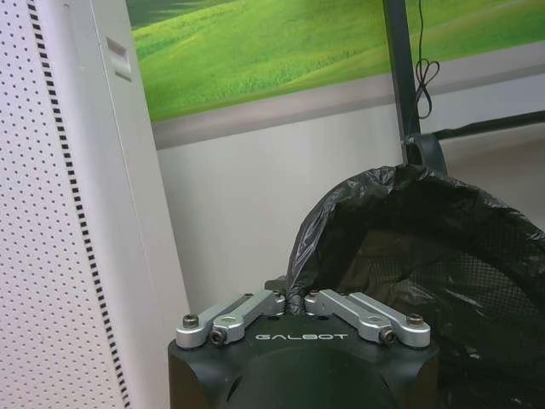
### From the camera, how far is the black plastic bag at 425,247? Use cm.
27.5 centimetres.

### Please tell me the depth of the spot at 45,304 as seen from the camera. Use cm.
55.6 centimetres.

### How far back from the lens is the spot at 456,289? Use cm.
27.2 centimetres.

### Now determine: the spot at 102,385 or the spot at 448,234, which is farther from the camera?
The spot at 102,385.

